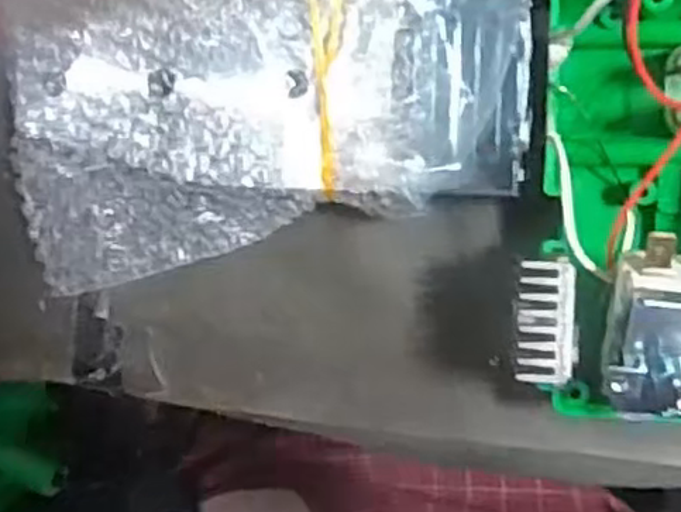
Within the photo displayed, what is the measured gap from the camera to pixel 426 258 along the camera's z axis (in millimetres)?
270

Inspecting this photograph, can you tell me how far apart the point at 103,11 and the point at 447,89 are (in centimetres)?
10.5

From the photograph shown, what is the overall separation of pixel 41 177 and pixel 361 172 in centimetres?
10.1

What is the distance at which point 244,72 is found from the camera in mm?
246

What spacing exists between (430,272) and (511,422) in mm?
51

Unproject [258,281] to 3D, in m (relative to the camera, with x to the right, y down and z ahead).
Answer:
(-0.026, 0.007, 0.276)

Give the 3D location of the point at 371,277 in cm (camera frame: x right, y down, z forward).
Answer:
(0.9, 0.6, 27.1)

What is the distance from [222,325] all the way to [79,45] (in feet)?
0.312

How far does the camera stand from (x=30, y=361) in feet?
0.929

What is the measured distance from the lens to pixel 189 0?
0.813 feet

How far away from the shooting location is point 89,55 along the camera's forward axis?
10.20 inches

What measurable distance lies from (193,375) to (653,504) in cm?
21.9

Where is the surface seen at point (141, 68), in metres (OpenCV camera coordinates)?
(-0.059, -0.056, 0.257)

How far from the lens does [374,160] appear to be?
24.3 centimetres

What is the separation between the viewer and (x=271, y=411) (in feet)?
0.922

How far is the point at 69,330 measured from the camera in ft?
0.930

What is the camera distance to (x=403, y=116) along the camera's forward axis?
24.0cm

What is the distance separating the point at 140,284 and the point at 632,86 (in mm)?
160
